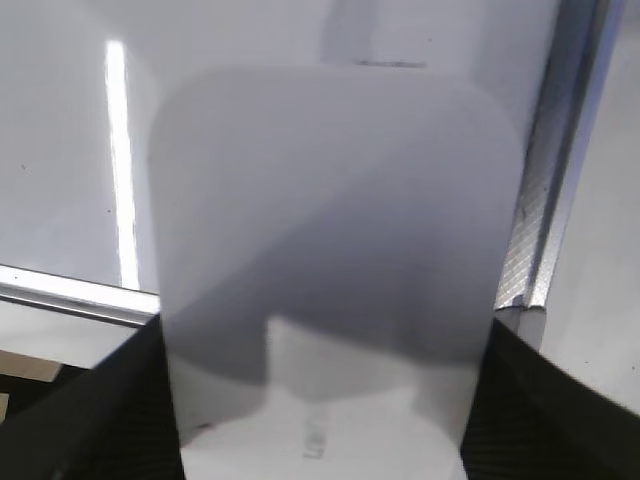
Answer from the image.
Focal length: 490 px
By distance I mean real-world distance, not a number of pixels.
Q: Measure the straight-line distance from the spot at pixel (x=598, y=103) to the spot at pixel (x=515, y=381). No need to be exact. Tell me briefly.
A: About 126 millimetres.
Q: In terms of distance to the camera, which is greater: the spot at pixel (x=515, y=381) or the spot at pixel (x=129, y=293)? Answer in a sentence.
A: I think the spot at pixel (x=129, y=293).
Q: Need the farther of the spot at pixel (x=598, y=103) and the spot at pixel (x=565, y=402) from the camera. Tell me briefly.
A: Farther: the spot at pixel (x=598, y=103)
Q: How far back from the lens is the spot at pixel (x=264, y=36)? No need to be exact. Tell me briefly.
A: About 183 millimetres from the camera.
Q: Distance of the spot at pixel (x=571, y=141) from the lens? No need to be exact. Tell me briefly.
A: 171 millimetres, roughly.
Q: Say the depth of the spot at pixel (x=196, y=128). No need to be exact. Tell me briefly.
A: 82 millimetres from the camera.
